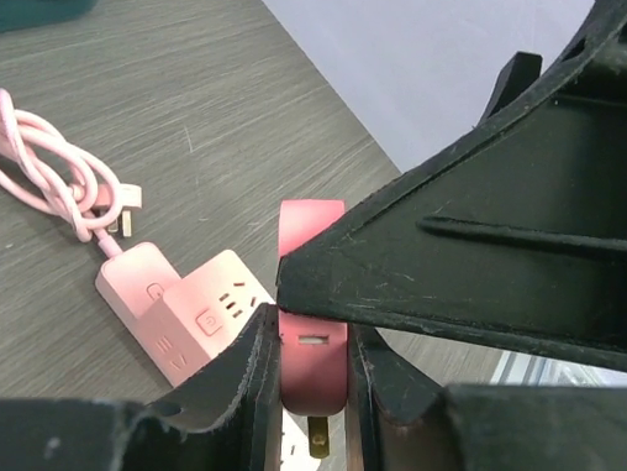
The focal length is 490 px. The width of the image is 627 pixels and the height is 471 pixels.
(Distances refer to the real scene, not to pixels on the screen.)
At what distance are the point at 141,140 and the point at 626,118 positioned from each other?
1.242 ft

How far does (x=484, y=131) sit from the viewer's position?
10.3cm

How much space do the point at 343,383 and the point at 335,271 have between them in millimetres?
30

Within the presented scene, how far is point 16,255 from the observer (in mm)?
316

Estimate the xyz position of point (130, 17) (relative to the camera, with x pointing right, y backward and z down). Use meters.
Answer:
(-0.174, -0.472, -0.206)

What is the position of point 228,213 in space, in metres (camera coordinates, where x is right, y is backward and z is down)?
(-0.074, -0.429, -0.019)

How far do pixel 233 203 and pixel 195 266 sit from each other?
0.077 metres

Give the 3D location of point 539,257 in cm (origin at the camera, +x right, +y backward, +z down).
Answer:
(5.0, -10.4, 0.5)

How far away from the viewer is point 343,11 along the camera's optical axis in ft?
1.970

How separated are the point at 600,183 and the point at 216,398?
9.1 centimetres

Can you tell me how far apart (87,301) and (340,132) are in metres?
0.351

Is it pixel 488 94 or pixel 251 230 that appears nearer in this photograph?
pixel 251 230

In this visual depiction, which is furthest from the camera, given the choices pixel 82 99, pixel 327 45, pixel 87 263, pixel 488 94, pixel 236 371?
pixel 327 45

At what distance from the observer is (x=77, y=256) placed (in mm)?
337

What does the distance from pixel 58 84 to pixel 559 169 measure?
0.399 metres

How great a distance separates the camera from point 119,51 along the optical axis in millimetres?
444

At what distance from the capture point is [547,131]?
10.6cm

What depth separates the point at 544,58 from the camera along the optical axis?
507 mm

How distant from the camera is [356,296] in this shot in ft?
0.357

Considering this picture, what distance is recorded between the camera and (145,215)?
15.02 inches

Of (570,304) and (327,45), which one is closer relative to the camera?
(570,304)

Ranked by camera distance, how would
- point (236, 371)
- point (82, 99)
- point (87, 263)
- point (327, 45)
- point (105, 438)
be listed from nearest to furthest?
point (105, 438)
point (236, 371)
point (87, 263)
point (82, 99)
point (327, 45)

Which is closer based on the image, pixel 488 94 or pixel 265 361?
pixel 265 361
